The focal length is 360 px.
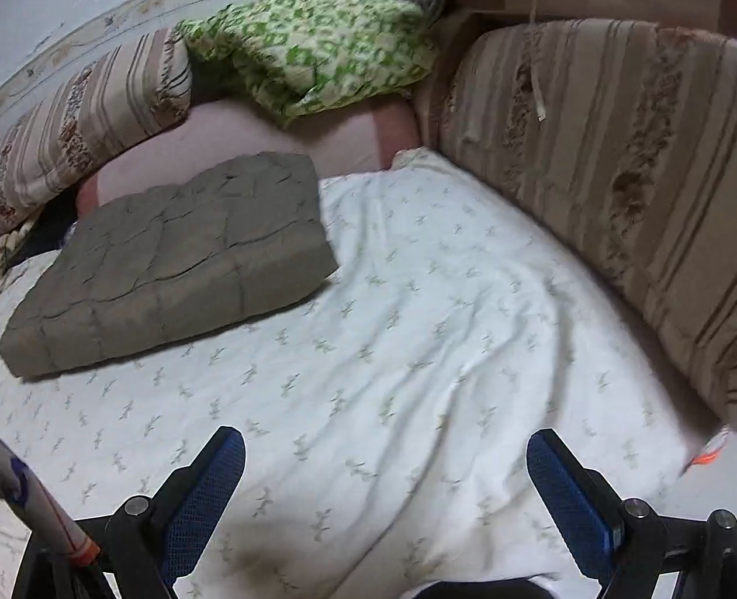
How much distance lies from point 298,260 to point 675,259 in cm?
34.0

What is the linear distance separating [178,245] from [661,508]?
0.466 m

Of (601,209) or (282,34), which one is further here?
(282,34)

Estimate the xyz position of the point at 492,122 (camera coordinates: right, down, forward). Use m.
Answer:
(0.205, -0.304, 0.533)

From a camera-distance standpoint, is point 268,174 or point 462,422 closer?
point 462,422

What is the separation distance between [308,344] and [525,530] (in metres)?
0.243

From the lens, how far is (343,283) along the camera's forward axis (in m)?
0.399

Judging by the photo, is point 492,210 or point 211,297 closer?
point 211,297

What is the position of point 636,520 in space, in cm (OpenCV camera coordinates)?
(6.0, 4.8, 5.2)

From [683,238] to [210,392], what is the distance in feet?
1.474

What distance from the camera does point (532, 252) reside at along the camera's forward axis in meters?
0.399

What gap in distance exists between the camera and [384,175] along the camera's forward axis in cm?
64.6

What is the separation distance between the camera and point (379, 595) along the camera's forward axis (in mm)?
150

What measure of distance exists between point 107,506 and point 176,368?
16.3 cm

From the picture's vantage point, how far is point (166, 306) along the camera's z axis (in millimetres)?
296

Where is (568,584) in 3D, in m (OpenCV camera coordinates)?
(0.113, 0.161, 0.133)

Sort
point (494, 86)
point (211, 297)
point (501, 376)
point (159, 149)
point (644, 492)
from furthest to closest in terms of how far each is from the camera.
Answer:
point (159, 149) > point (494, 86) > point (211, 297) > point (501, 376) > point (644, 492)

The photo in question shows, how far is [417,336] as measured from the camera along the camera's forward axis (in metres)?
0.315

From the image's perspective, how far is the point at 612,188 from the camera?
1.022ft

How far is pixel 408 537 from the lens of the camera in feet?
0.564

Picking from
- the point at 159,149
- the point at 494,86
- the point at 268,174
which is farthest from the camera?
the point at 159,149

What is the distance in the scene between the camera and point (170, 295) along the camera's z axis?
11.58 inches

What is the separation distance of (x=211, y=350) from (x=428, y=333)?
0.220 metres
